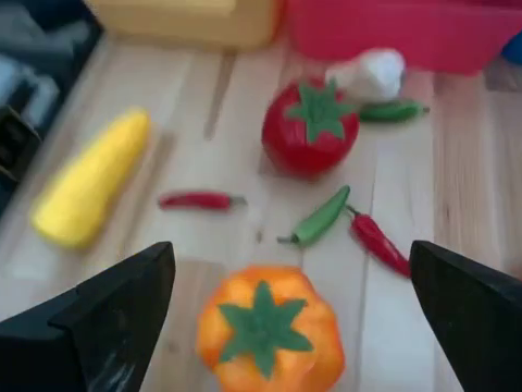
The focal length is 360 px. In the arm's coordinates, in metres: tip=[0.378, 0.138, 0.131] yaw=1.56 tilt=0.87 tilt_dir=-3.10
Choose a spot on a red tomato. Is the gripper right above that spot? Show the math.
Red tomato: at (312, 130)
Where the gripper would land: (291, 311)
Gap right in the image ≈ 0.017 m
Gap up in the image ≈ 0.110 m
Image right, in the arm's axes = (cos(yaw), sin(yaw)) = (cos(1.56), sin(1.56)) = (0.011, 1.000)
Image up, in the arm's axes = (-sin(yaw), cos(yaw)) = (-1.000, 0.011)
Move = gap right × image right + gap up × image up = 0.017 × (0.011, 1.000) + 0.110 × (-1.000, 0.011) = (-0.110, 0.018) m
New position = tip + move = (0.378, 0.138) + (-0.110, 0.018) = (0.268, 0.156) m
Length of the move = √((-0.110)² + 0.018²) = 0.111 m
Lined up (within 0.02 m)? 0.111 ≥ 0.02, so no
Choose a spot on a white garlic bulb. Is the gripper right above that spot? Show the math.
White garlic bulb: at (372, 72)
Where the gripper would land: (291, 311)
Gap right in the image ≈ 0.069 m
Gap up in the image ≈ 0.181 m
Image right, in the arm's axes = (cos(yaw), sin(yaw)) = (cos(1.56), sin(1.56)) = (0.011, 1.000)
Image up, in the arm's axes = (-sin(yaw), cos(yaw)) = (-1.000, 0.011)
Move = gap right × image right + gap up × image up = 0.069 × (0.011, 1.000) + 0.181 × (-1.000, 0.011) = (-0.180, 0.071) m
New position = tip + move = (0.378, 0.138) + (-0.180, 0.071) = (0.198, 0.209) m
Length of the move = √((-0.180)² + 0.071²) = 0.193 m
Lined up (within 0.02 m)? 0.193 ≥ 0.02, so no
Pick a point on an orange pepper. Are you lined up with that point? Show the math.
Orange pepper: at (269, 329)
Where the gripper would land: (291, 311)
Gap right in the image ≈ -0.011 m
Gap up in the image ≈ -0.009 m
Image right, in the arm's axes = (cos(yaw), sin(yaw)) = (cos(1.56), sin(1.56)) = (0.011, 1.000)
Image up, in the arm's axes = (-sin(yaw), cos(yaw)) = (-1.000, 0.011)
Move = gap right × image right + gap up × image up = -0.011 × (0.011, 1.000) + (-0.009) × (-1.000, 0.011) = (0.009, -0.011) m
New position = tip + move = (0.378, 0.138) + (0.009, -0.011) = (0.387, 0.127) m
Length of the move = √(0.009² + (-0.011)²) = 0.014 m
Lined up (within 0.02 m)? 0.014 < 0.02, so yes
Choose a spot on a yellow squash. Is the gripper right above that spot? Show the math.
Yellow squash: at (94, 176)
Where the gripper would land: (291, 311)
Gap right in the image ≈ -0.134 m
Gap up in the image ≈ 0.097 m
Image right, in the arm's axes = (cos(yaw), sin(yaw)) = (cos(1.56), sin(1.56)) = (0.011, 1.000)
Image up, in the arm's axes = (-sin(yaw), cos(yaw)) = (-1.000, 0.011)
Move = gap right × image right + gap up × image up = -0.134 × (0.011, 1.000) + 0.097 × (-1.000, 0.011) = (-0.098, -0.133) m
New position = tip + move = (0.378, 0.138) + (-0.098, -0.133) = (0.280, 0.005) m
Length of the move = √((-0.098)² + (-0.133)²) = 0.165 m
Lined up (within 0.02 m)? 0.165 ≥ 0.02, so no
